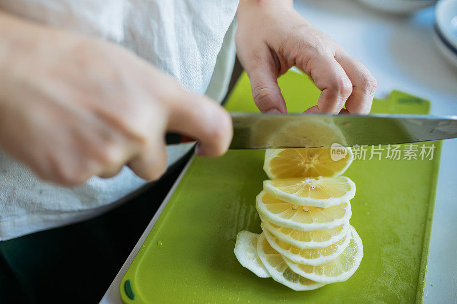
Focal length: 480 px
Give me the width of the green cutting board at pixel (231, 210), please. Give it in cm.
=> Somewhere near 21.3 cm.
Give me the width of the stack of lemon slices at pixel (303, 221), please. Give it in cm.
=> Somewhere near 7.6 cm.
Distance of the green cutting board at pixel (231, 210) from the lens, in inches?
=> Maybe 13.6 in.
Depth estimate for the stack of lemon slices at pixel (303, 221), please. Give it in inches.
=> Roughly 11.8 in.
